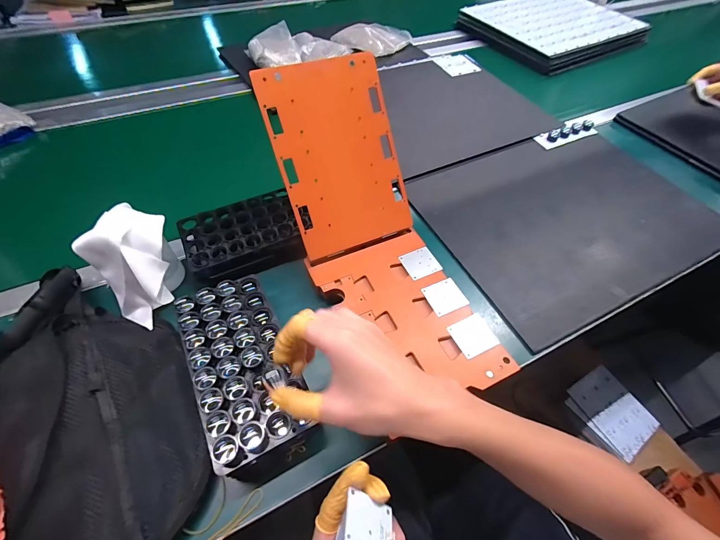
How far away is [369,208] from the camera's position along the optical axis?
1.492 ft

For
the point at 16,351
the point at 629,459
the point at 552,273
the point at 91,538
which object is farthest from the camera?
the point at 629,459

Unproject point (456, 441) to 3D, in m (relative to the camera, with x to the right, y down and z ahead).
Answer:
(0.074, 0.132, 0.254)

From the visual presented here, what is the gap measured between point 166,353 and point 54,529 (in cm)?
17.2

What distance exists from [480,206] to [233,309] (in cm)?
42.8

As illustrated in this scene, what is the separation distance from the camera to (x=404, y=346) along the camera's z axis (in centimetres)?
39.0

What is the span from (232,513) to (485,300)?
1.264 feet

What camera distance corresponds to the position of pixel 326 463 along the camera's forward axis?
2.005 feet

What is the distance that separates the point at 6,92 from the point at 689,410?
2376mm

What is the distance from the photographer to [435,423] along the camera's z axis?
25.0 centimetres

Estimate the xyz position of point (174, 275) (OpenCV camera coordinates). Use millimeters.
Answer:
(-252, 7, 450)

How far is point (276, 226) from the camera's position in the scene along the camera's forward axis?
0.473 m

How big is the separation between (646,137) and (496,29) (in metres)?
0.497

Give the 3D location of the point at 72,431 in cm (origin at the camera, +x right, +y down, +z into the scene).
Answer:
(-29.0, 16.2, 33.4)

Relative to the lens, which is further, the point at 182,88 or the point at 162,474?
the point at 182,88

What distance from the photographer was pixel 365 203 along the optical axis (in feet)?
1.481

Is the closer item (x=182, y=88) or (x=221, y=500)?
(x=221, y=500)

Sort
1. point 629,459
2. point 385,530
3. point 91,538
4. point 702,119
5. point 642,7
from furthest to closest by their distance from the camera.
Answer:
1. point 642,7
2. point 629,459
3. point 702,119
4. point 91,538
5. point 385,530

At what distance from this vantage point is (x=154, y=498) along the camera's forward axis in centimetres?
32.3

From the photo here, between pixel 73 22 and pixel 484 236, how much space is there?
1.297m

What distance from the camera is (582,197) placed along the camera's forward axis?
56.9 centimetres

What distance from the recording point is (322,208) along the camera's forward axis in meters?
0.433

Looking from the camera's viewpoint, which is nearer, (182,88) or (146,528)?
(146,528)
